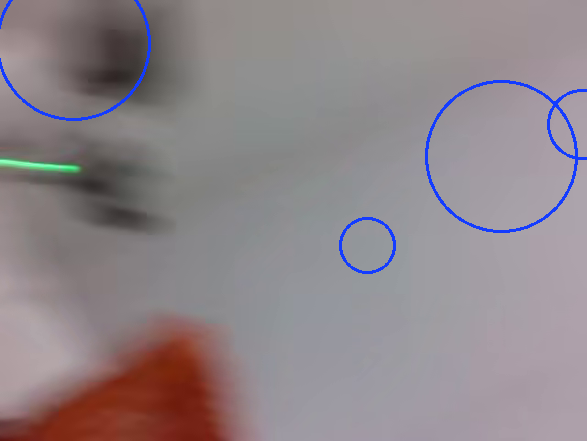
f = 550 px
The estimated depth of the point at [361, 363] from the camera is 54 cm.
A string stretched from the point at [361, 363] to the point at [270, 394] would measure 9 cm.
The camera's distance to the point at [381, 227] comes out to 64 cm.
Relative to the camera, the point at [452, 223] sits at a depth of 64 cm.
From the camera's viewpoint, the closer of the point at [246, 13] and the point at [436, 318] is the point at [436, 318].
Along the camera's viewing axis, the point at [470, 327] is 56 cm out.
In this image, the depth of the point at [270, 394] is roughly 52 cm.
